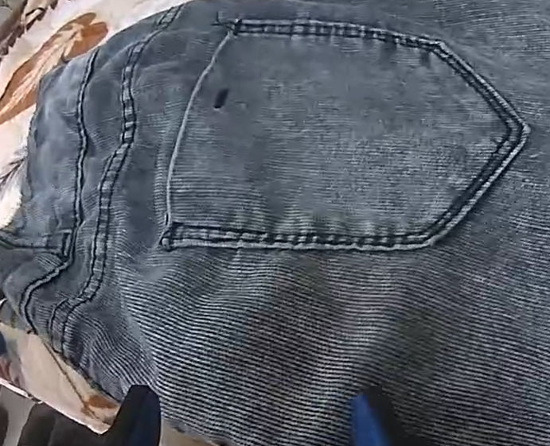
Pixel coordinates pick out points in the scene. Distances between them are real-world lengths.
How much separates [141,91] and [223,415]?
0.508ft

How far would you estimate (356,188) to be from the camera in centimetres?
16.7

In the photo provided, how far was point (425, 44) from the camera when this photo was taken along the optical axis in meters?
0.20

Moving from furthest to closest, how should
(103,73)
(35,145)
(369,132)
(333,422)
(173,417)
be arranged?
1. (35,145)
2. (103,73)
3. (369,132)
4. (173,417)
5. (333,422)

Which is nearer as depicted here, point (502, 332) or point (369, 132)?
point (502, 332)

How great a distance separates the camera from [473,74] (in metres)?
0.18

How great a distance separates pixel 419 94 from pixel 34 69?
0.38 metres

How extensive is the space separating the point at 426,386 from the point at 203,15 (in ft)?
0.67

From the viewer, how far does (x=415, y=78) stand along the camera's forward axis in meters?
0.18

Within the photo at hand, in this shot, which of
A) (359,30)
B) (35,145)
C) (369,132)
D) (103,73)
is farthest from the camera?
(35,145)

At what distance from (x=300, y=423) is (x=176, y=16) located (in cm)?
21.2

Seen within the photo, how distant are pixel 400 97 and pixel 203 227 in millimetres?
90

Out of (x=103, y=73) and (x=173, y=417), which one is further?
(x=103, y=73)

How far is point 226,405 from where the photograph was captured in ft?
0.46

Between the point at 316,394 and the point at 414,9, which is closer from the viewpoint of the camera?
the point at 316,394

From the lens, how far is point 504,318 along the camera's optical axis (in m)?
0.13

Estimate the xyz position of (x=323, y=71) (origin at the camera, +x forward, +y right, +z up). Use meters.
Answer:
(0.195, 0.020, 0.063)

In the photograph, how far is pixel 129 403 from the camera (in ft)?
0.34

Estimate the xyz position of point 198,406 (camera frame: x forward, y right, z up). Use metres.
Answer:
(0.143, -0.024, -0.057)

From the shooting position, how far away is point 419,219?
0.15 m

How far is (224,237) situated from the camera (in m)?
0.17

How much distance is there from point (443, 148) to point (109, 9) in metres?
0.36

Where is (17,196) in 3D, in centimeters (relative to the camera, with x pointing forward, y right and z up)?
(32.0, -18.5, 2.2)
